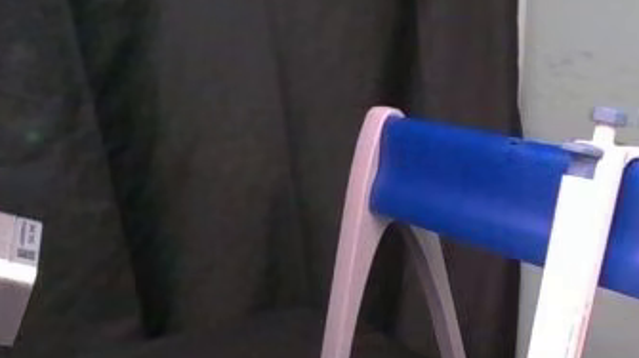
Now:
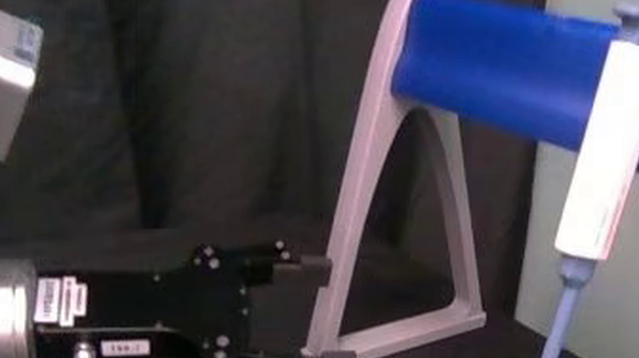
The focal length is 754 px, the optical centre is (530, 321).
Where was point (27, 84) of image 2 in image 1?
[30, 279]
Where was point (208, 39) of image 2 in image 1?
[199, 155]
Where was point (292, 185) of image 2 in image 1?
[287, 282]
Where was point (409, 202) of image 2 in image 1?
[401, 286]
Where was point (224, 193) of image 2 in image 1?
[222, 296]
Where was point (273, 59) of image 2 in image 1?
[261, 167]
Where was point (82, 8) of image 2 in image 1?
[79, 141]
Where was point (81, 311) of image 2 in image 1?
out of view
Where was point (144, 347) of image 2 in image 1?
out of view
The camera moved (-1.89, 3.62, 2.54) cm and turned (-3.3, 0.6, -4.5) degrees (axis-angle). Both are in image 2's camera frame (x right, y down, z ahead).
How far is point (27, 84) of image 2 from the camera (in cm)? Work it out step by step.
In image 1: (30, 279)
Lens distortion: too large to triangulate
Depth by eye ≈ 26.6 cm
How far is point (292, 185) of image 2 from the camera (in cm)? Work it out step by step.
In image 1: (287, 282)
Lens distortion: small
With the camera's turn undone = (287, 282) rotated by (3.3, -0.6, 4.5) degrees = (282, 219)
Disparity in y = 219 − 185 = 34 px
Pixels from centre = 219 − 321 = -102 px
Depth = (focal length × move down − pixels from centre × move ahead) / disparity = (754 × 3.62 − (-102) × 2.54) / 34 = (2729.48 − (-259.08)) / 34 = 2988.56 / 34 = 87.9 cm
